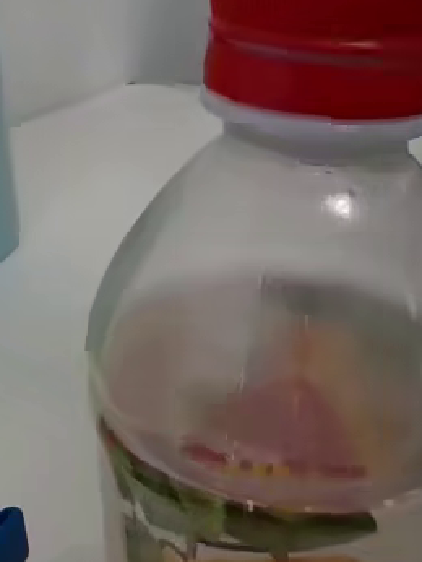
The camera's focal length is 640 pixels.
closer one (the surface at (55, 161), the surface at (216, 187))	the surface at (216, 187)
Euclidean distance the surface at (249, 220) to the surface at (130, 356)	2.6cm
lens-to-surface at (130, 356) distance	9.1cm
